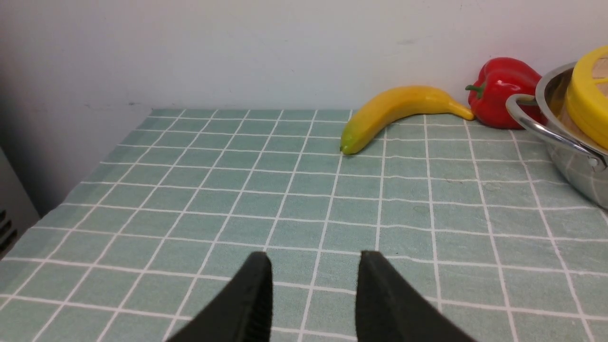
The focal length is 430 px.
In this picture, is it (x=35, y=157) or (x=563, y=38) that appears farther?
(x=35, y=157)

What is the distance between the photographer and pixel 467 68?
52.5cm

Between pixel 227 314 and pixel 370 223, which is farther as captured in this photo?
pixel 370 223

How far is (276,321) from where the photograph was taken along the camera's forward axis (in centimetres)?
30.3

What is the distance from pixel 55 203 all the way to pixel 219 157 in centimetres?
46.9

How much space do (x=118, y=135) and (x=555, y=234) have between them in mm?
604

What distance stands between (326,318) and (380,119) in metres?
0.27

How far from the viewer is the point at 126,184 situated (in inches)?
18.31

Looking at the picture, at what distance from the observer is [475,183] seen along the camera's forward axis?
1.375 feet

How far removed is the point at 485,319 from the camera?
0.29 meters

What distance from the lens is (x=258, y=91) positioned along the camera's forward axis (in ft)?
1.94

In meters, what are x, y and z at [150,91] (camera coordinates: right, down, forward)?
(-0.223, -0.121, 0.618)

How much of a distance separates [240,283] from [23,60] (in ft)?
2.23

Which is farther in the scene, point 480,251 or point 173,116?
point 173,116

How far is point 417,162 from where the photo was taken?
456mm

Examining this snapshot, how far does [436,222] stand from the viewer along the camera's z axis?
37.8 centimetres

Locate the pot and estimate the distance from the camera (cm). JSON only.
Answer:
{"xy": [570, 156], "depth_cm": 37.1}

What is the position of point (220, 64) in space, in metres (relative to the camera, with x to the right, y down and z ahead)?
(-0.114, -0.149, 0.575)
